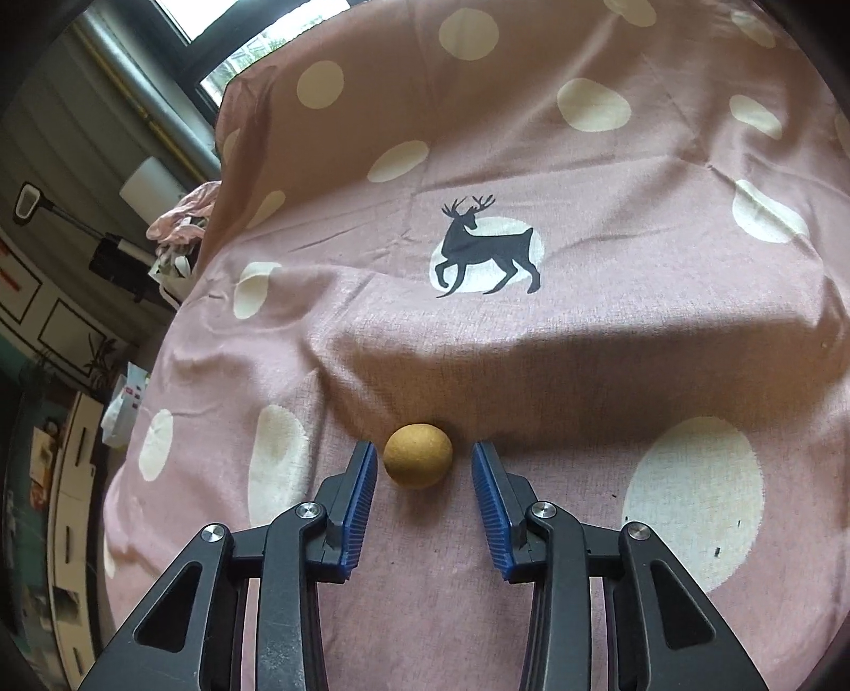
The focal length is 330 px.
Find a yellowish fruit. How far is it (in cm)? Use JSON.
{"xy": [417, 452], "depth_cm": 11.7}
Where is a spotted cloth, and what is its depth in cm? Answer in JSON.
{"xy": [621, 185], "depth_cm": 16.0}
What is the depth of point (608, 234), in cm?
14.9
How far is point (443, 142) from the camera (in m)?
0.259
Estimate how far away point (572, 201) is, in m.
0.171
